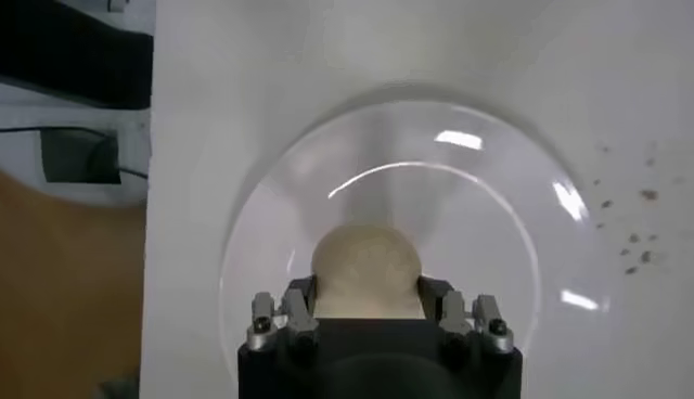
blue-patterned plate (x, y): not in view
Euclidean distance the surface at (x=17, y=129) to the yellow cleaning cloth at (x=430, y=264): can't see any yellow cleaning cloth
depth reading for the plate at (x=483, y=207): 312 mm
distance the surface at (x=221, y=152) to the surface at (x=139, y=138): 634 mm
